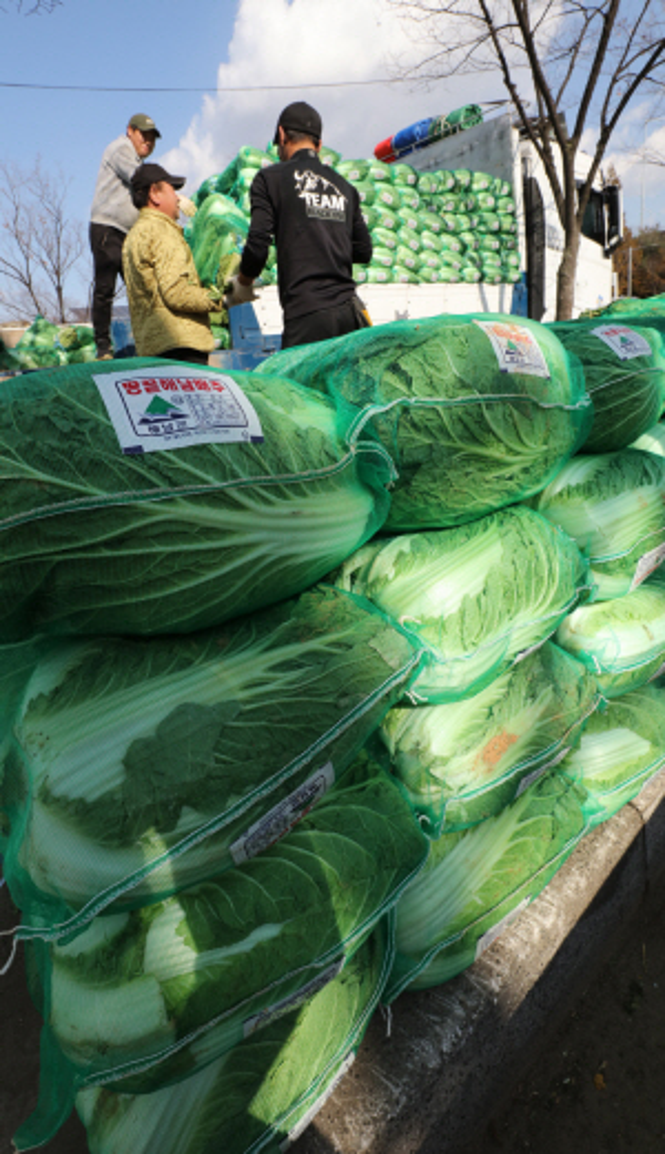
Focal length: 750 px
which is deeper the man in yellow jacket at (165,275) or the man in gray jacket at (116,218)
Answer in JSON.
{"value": "man in gray jacket"}
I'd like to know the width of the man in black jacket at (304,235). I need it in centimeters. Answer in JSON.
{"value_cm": 47.2}
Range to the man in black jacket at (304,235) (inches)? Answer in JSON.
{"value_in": 114.5}
